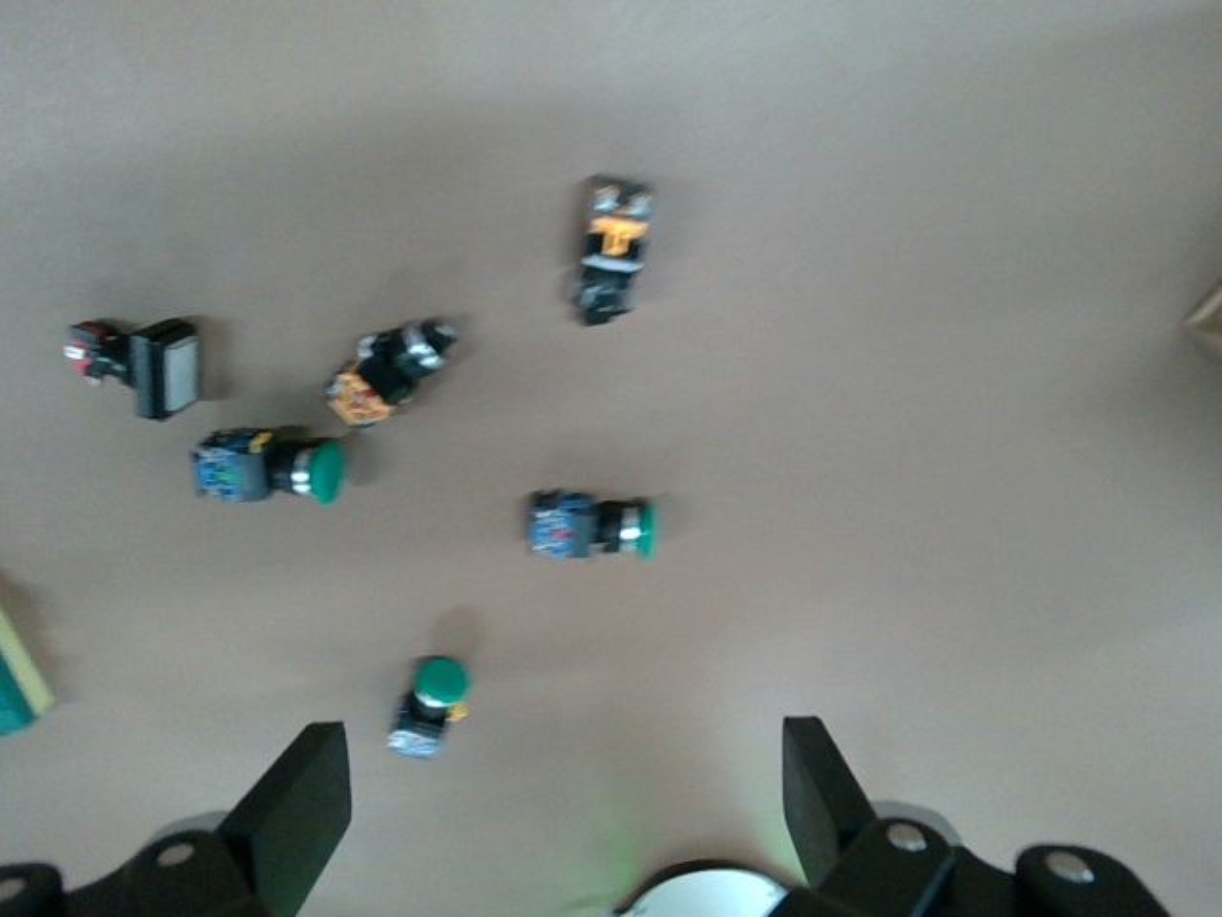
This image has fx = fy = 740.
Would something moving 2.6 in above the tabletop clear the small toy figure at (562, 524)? Yes
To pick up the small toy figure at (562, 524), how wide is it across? About 1.4 in
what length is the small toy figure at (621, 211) About 3.0 in
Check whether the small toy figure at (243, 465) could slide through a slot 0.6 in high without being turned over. No
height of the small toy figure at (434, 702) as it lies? About 1.3 in
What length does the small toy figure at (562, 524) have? About 3.1 in
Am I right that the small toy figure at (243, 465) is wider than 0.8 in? Yes
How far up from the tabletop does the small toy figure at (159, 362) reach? About 1.3 in
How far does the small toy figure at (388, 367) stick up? About 1.1 in
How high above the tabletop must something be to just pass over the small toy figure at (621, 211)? About 1.4 in
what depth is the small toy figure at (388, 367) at About 16.1 in
